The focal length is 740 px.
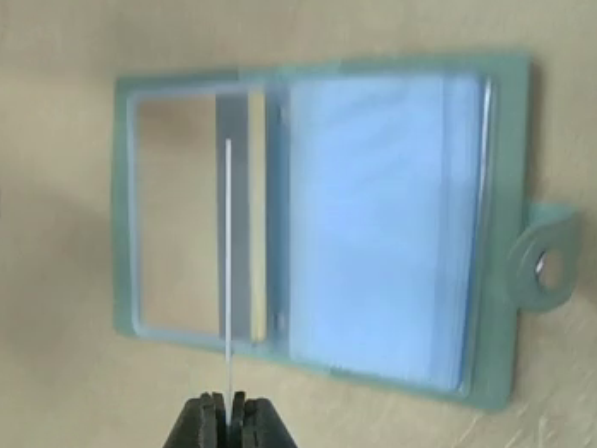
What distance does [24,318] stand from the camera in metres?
0.341

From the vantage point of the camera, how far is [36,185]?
328 millimetres

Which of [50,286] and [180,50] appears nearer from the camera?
[180,50]

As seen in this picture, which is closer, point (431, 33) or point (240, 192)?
point (431, 33)

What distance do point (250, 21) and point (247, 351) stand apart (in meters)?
0.119

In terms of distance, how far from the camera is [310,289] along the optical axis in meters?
0.248

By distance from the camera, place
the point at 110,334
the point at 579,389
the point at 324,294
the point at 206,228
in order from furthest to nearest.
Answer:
the point at 110,334, the point at 206,228, the point at 324,294, the point at 579,389

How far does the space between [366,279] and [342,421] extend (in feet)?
0.180

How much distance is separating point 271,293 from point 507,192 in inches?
3.38

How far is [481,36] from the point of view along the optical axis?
224mm

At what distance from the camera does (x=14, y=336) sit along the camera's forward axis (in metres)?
0.346

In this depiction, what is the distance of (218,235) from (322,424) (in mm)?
78

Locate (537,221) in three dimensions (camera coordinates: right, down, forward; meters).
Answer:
(0.068, -0.001, 0.217)

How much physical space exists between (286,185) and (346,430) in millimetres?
87

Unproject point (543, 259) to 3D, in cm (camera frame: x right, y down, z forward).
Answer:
(6.7, 1.0, 21.1)

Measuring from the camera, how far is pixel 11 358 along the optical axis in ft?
1.142

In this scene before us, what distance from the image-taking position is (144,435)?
0.306 meters

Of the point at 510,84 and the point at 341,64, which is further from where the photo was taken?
the point at 341,64

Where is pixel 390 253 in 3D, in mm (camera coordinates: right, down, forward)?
(28, 9, 232)

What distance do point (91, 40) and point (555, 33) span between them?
0.184m

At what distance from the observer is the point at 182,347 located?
0.292 m

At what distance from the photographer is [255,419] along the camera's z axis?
127 millimetres

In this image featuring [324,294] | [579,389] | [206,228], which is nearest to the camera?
[579,389]
